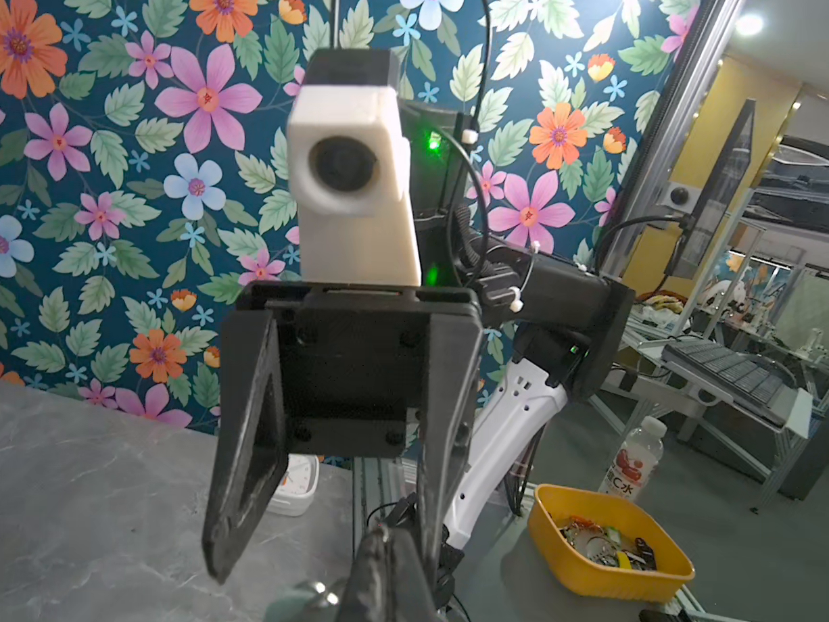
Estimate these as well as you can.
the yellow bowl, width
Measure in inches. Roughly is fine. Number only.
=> 10
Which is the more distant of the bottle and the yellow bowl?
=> bottle
